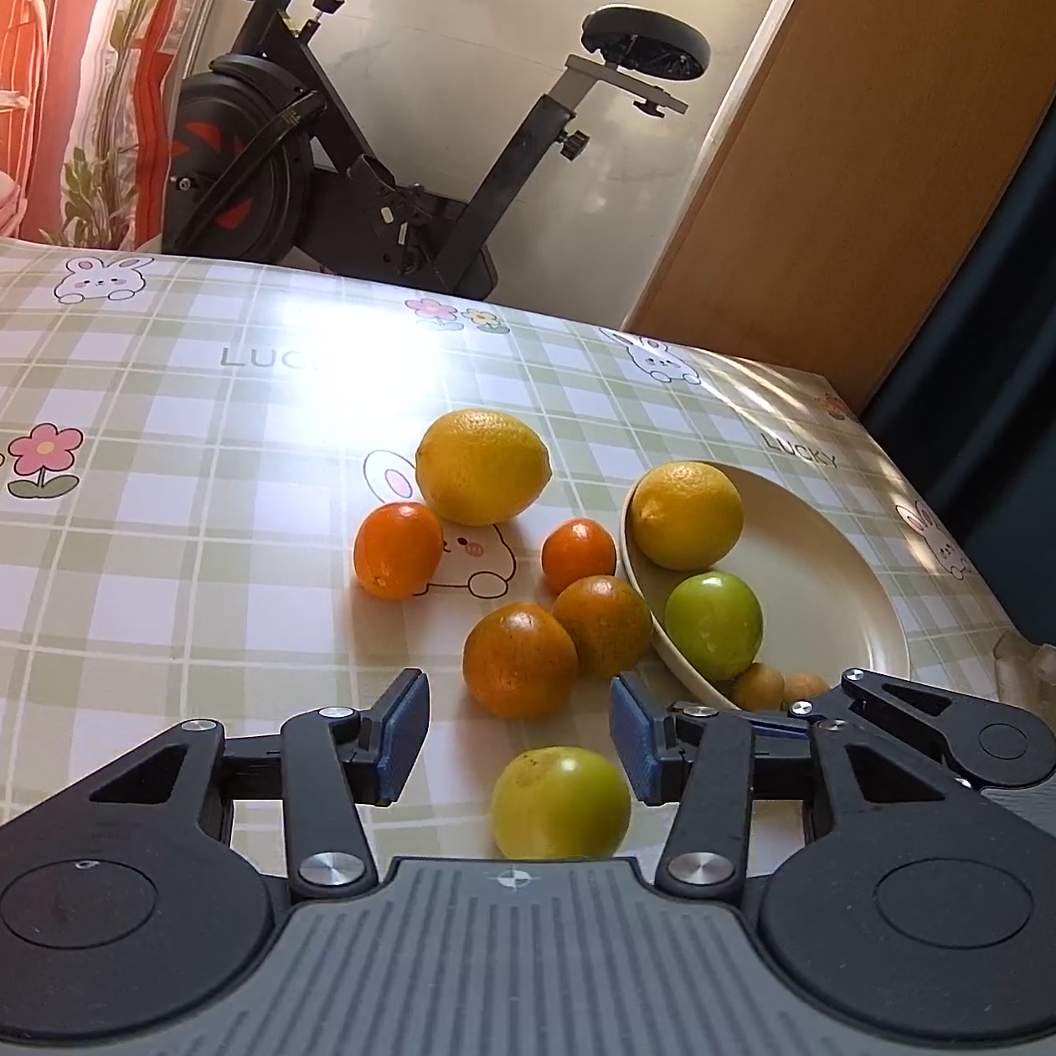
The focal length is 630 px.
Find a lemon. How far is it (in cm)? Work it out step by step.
Pixel: (484, 464)
Endpoints: (415, 467), (550, 467)
Size in the image = 550 − 415 = 135 px
Actual size ≈ 6.3 cm
Distance = focal length × actual size ÷ size in the image = 630 × 6.3 ÷ 135 = 29.4 cm
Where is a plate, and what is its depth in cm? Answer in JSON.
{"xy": [828, 611], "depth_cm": 34.4}
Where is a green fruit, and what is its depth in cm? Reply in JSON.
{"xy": [712, 615], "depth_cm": 25.9}
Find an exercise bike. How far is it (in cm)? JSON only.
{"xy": [246, 195], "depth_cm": 96.8}
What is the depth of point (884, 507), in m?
0.48
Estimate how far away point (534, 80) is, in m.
1.03
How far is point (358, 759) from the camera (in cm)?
9.5
